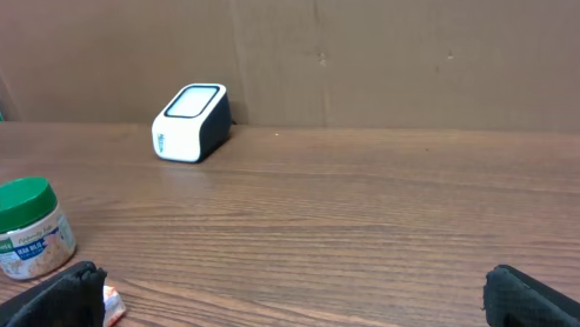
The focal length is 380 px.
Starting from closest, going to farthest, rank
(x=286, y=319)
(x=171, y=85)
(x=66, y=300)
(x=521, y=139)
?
(x=66, y=300)
(x=286, y=319)
(x=521, y=139)
(x=171, y=85)

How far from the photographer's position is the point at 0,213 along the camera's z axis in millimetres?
358

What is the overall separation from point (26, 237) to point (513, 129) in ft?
2.05

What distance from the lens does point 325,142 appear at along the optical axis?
1.958 feet

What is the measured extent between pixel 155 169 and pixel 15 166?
0.891 ft

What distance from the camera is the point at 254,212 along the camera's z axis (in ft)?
1.49

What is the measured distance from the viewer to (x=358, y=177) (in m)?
0.49

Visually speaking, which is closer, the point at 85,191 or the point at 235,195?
the point at 235,195

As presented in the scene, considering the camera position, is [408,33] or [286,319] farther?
[408,33]

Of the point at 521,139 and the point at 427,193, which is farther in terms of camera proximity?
the point at 521,139

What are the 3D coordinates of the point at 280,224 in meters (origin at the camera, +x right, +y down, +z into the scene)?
(-0.010, 0.066, 0.426)

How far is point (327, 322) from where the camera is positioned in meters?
0.31

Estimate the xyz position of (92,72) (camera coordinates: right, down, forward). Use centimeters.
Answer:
(-40.8, -18.9, 79.0)

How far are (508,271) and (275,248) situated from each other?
0.32 meters

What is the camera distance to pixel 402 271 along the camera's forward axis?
13.53 inches

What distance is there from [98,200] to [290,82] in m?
0.34

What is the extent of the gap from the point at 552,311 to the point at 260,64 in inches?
24.00

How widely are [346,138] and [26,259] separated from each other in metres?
0.43

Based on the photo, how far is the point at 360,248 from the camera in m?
0.38

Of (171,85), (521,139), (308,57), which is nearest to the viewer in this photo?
(521,139)

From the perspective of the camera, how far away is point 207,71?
682mm

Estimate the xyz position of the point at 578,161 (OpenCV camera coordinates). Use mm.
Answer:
(361, -2, 461)

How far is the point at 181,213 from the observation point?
18.50 inches
